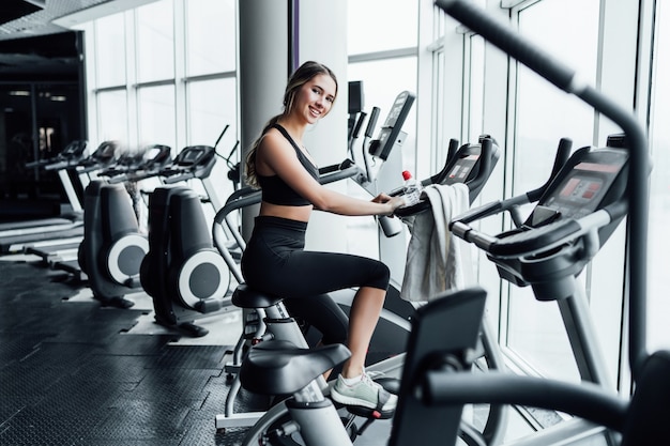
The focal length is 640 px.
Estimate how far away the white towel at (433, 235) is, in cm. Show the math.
Endpoints: (430, 184), (437, 297)
Physical size ≈ 30.9 cm
Size in the image = √((437 − 430)² + (297 − 184)²) = 113 px
Depth = focal length × physical size / size in the image = 640 × 30.9 / 113 = 175.0 cm
